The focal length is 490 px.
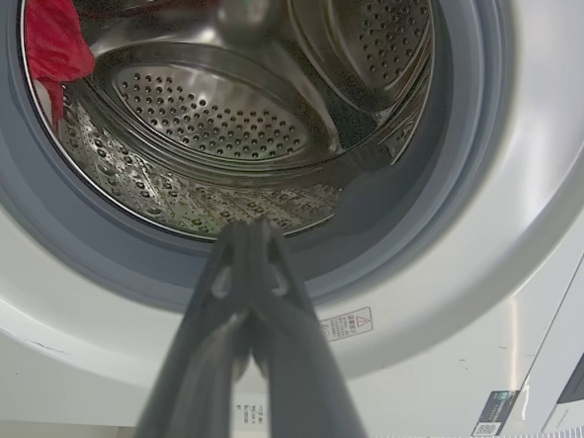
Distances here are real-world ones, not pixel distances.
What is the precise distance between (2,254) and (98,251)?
0.07m

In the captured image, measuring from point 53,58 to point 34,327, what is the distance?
0.22 metres

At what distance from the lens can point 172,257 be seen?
0.40 meters

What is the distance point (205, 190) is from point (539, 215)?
0.47 metres

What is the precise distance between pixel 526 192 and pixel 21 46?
1.236ft

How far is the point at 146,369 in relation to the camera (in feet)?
1.38

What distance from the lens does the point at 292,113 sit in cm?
70.2

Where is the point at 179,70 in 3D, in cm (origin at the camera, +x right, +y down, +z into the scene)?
(-15.6, -20.4, 65.9)

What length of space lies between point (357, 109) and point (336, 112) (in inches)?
1.16

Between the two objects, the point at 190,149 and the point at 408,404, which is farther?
the point at 190,149

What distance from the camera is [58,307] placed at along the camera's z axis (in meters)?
0.39

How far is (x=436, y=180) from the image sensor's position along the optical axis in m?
0.33

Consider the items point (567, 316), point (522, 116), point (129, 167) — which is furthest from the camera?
point (129, 167)

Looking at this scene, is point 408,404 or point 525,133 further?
point 408,404

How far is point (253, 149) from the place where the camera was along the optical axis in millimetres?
734

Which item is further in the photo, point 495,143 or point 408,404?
point 408,404

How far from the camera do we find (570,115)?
304 mm

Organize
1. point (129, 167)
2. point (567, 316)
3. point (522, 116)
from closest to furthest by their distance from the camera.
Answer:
point (522, 116) → point (567, 316) → point (129, 167)

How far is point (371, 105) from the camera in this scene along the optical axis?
0.69 m

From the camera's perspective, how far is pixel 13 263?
1.196 ft

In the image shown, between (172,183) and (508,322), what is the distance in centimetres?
47.1

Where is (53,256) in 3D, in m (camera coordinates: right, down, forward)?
(-0.183, 0.029, 0.364)

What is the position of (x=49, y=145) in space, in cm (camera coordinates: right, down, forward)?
(-19.7, -5.9, 38.2)
